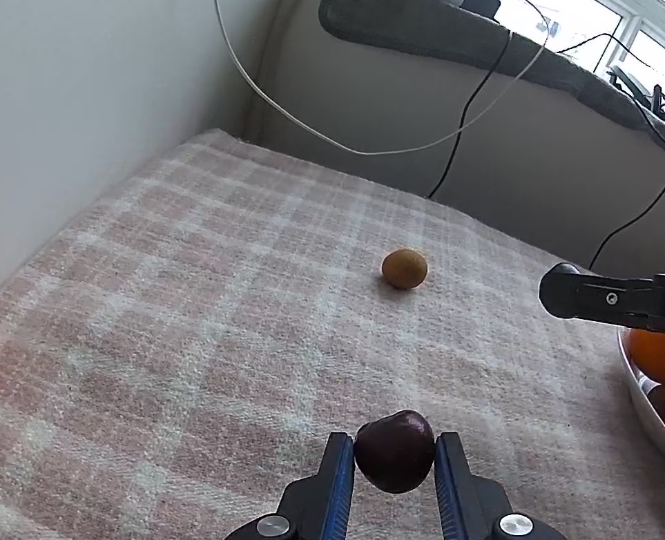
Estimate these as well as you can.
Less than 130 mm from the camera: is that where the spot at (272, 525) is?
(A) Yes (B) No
A
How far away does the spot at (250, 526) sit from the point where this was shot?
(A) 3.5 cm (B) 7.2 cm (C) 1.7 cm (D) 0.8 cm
B
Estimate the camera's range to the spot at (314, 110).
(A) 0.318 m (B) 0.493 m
B
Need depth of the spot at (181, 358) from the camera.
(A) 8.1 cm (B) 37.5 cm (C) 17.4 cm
C
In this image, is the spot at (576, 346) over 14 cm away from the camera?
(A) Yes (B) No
A
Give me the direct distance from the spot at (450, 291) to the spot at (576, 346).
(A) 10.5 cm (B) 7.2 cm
A
